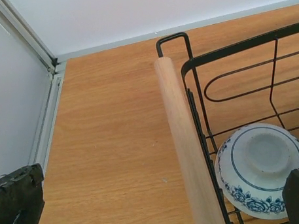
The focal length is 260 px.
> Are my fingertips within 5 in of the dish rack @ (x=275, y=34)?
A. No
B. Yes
A
